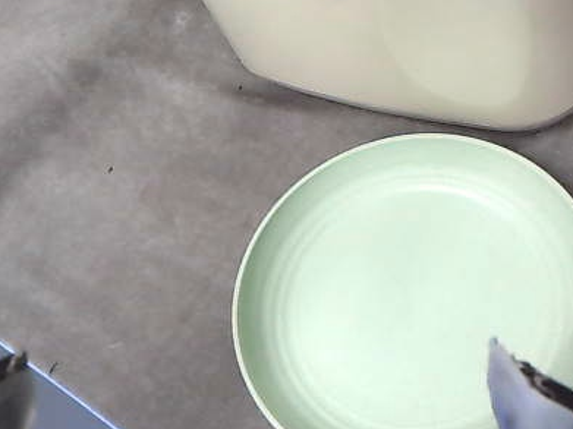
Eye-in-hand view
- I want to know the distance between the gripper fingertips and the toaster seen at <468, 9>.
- Distance is 23.7 centimetres.
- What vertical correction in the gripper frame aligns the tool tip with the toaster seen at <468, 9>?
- Move the gripper 6.2 centimetres up.
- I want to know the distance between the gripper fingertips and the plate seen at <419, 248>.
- Distance is 27.1 centimetres.
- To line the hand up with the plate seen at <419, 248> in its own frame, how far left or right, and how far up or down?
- Move the gripper 9.1 centimetres right and 7.1 centimetres down.
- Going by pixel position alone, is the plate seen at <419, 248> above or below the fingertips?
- In the image, the plate seen at <419, 248> is above the fingertips.
